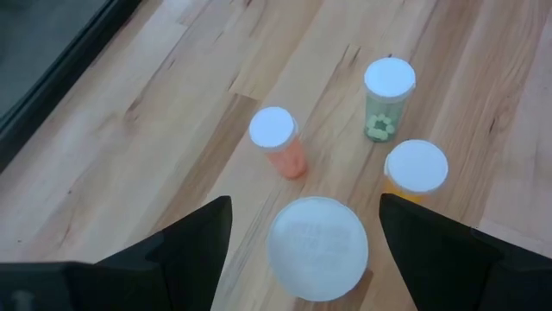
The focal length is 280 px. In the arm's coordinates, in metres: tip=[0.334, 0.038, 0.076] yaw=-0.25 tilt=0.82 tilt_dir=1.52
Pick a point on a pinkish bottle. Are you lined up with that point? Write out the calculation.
Pinkish bottle: at (272, 125)
Spot straight below the gripper: (310, 220)
Offset right in the image ~ -0.018 m
Offset up in the image ~ 0.054 m
Image right, in the arm's axes = (cos(yaw), sin(yaw)) = (cos(-0.25), sin(-0.25)) = (0.969, -0.247)
Image up, in the arm's axes = (-sin(yaw), cos(yaw)) = (0.247, 0.969)
Move = offset right * image right + offset up * image up = -0.018 * (0.969, -0.247) + 0.054 * (0.247, 0.969) = (-0.004, 0.057) m
New position = tip + move = (0.334, 0.038) + (-0.004, 0.057) = (0.330, 0.095) m
Distance to move = sqrt((-0.004)**2 + 0.057**2) = 0.057 m
Lined up (within 0.02 m)? 0.057 >= 0.02, so no
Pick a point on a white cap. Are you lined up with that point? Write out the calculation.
White cap: at (316, 234)
Spot straight below the gripper: (310, 220)
Offset right in the image ~ 0.003 m
Offset up in the image ~ -0.007 m
Image right, in the arm's axes = (cos(yaw), sin(yaw)) = (cos(-0.25), sin(-0.25)) = (0.969, -0.247)
Image up, in the arm's axes = (-sin(yaw), cos(yaw)) = (0.247, 0.969)
Move = offset right * image right + offset up * image up = 0.003 * (0.969, -0.247) + (-0.007) * (0.247, 0.969) = (0.001, -0.008) m
New position = tip + move = (0.334, 0.038) + (0.001, -0.008) = (0.335, 0.030) m
Distance to move = sqrt(0.001**2 + (-0.008)**2) = 0.008 m
Lined up (within 0.02 m)? 0.008 < 0.02, so yes
